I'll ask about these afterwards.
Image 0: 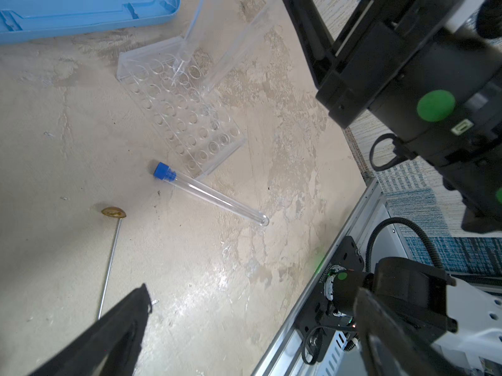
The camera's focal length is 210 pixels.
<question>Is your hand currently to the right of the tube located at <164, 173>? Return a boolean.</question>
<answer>True</answer>
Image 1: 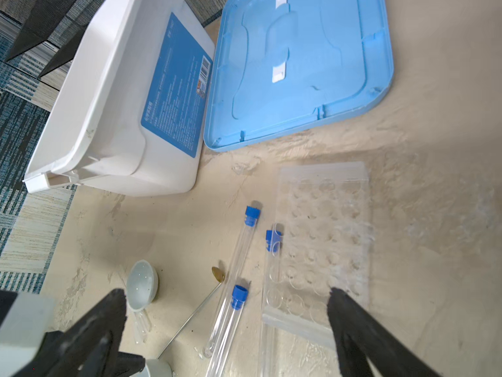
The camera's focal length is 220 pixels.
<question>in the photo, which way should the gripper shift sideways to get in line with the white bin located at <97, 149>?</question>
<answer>Left</answer>
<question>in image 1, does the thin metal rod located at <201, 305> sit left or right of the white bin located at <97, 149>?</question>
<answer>Right</answer>
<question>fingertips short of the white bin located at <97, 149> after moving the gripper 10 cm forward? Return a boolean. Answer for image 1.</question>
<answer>True</answer>
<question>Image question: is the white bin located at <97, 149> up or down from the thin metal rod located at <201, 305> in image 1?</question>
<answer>Up</answer>
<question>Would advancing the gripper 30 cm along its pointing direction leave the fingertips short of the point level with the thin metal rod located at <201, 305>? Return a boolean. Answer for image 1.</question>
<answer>False</answer>
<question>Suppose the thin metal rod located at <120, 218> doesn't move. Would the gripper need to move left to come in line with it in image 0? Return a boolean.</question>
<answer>True</answer>
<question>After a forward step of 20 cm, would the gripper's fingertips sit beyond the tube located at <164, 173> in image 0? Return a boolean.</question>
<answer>True</answer>
